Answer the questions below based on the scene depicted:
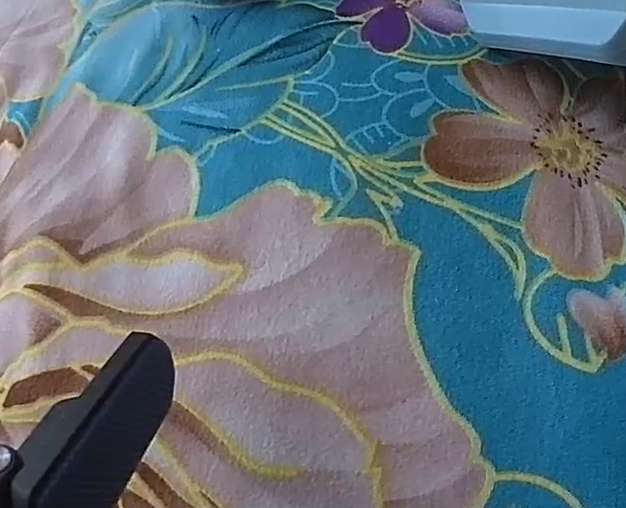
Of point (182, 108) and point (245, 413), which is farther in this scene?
point (182, 108)

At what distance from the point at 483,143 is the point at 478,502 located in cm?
9.6

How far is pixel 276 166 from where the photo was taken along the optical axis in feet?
0.534

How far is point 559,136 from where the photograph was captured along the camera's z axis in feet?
0.497

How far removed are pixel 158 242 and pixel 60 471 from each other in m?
0.092

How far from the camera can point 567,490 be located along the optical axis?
11.2 cm

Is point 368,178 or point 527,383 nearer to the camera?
point 527,383

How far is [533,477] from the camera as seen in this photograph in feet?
0.378

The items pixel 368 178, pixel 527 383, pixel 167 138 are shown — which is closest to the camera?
pixel 527 383

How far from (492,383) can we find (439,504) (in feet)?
0.101

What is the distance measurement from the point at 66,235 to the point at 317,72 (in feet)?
0.311

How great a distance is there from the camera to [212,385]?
141mm

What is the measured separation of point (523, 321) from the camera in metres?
0.131

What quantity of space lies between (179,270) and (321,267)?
4.0cm

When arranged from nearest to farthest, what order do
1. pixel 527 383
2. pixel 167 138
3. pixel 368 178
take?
pixel 527 383
pixel 368 178
pixel 167 138

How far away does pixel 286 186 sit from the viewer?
0.159 meters

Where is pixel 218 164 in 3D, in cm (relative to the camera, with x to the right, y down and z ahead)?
(-2.8, -2.6, 16.8)

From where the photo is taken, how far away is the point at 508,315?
0.434ft

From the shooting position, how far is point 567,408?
0.393 ft

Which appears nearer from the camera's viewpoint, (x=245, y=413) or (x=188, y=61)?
(x=245, y=413)

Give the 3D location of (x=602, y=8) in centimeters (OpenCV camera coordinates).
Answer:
(7.2, -6.1, 12.2)

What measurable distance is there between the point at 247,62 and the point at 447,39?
0.067m

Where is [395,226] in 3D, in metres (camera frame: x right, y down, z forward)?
(0.021, -0.007, 0.148)
